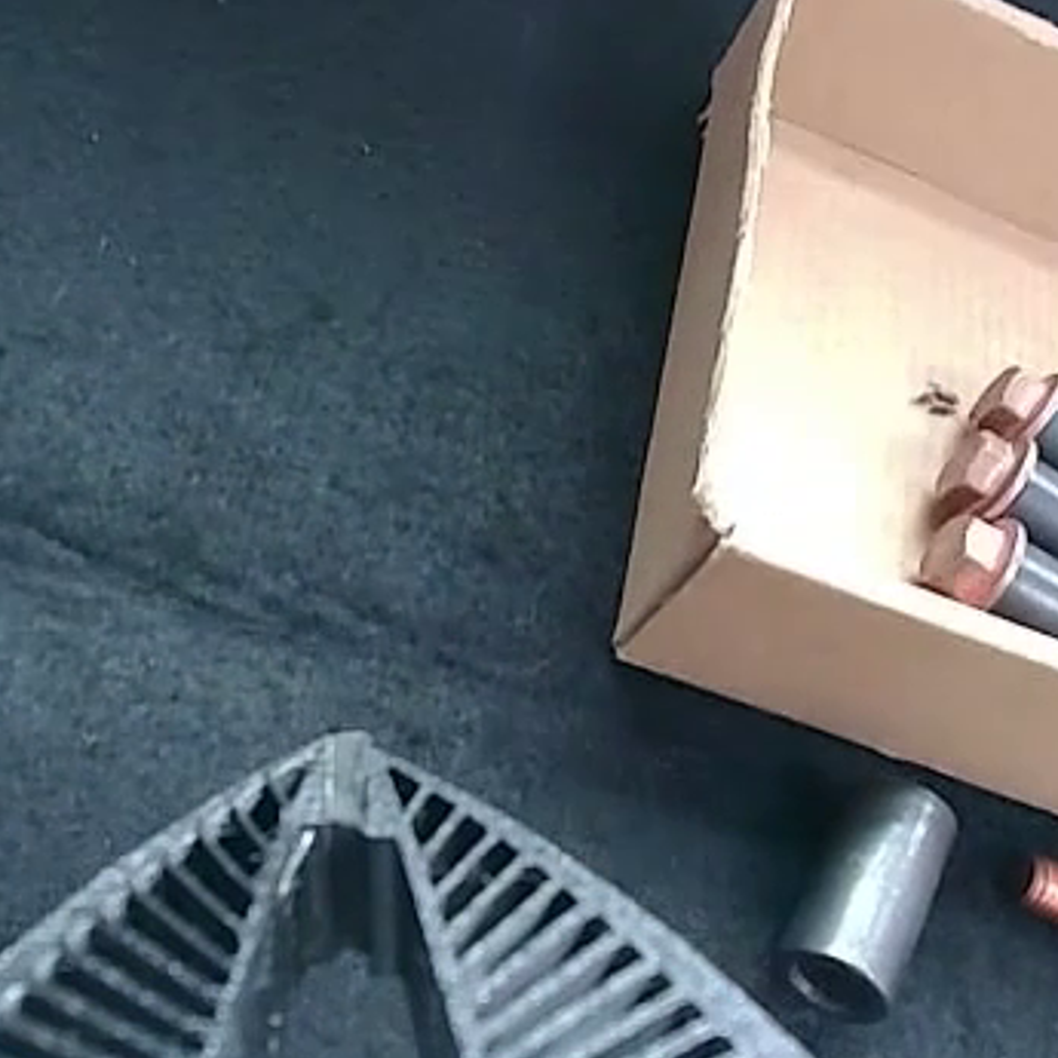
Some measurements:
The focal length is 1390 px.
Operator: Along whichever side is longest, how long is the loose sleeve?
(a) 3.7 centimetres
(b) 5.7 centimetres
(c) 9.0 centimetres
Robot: (a) 3.7 centimetres
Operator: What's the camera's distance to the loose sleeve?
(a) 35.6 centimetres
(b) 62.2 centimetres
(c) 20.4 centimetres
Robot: (c) 20.4 centimetres
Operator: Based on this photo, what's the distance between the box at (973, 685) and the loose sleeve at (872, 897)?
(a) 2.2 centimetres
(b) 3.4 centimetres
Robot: (b) 3.4 centimetres
